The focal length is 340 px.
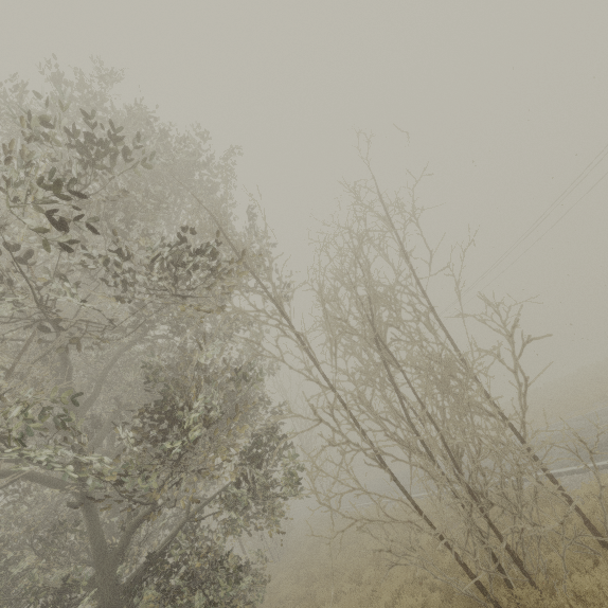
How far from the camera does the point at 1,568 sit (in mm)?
7907

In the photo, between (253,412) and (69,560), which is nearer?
(69,560)

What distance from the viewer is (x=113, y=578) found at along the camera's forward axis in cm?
750

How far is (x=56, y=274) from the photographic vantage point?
5793 millimetres

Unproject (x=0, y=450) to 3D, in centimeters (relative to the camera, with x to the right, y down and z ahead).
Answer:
(-539, 261, 571)

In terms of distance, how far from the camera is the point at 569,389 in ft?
89.3

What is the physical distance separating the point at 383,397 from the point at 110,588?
7.83 m

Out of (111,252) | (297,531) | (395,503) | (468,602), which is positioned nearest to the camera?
(111,252)

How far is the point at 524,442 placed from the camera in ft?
24.0

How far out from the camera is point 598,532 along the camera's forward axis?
6491 mm

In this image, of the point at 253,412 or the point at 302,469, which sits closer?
the point at 302,469

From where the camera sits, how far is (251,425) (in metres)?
11.5

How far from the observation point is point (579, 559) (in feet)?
20.8

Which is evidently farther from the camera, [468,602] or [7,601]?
[7,601]

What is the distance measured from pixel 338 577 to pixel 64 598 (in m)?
9.00

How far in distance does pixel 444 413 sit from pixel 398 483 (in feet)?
6.05

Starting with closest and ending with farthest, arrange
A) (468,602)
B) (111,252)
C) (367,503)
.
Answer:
(111,252)
(468,602)
(367,503)

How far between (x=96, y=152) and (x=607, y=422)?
62.0 ft

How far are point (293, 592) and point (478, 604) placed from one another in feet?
27.8

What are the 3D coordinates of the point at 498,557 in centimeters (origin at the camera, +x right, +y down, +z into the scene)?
(378, 497, 655)
